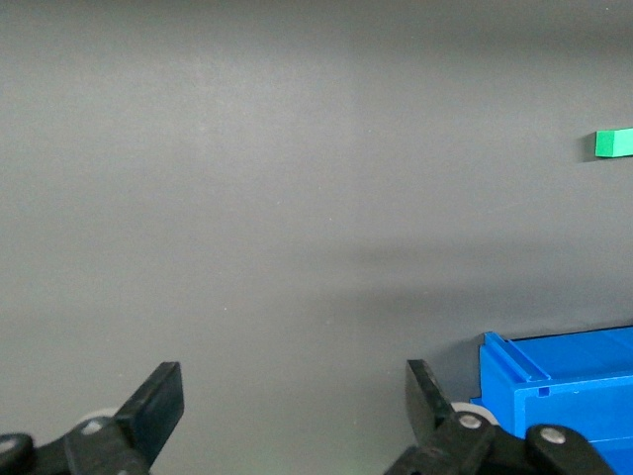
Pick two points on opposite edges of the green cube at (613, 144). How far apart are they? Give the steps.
Actual size ≈ 3.7 cm
Edge pixels: (613, 130), (613, 157)
Size in pixels = 157 - 130 = 27 px
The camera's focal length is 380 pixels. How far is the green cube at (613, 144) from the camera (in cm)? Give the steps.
Depth = focal length · actual size / size in pixels = 380 · 3.7 / 27 = 52.1 cm
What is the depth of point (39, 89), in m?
0.519
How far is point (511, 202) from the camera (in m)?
0.559
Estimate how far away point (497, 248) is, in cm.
57.4
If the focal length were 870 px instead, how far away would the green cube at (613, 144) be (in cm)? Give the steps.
Depth = focal length · actual size / size in pixels = 870 · 3.7 / 27 = 119.2 cm
